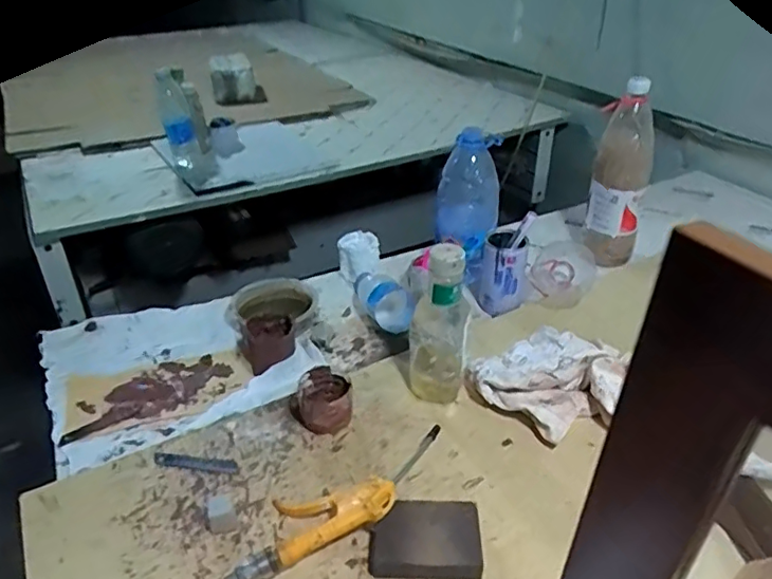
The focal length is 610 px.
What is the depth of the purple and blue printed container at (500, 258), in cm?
91.3
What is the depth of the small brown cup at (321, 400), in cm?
71.7
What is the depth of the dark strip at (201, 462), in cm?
66.9
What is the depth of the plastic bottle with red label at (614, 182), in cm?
99.0
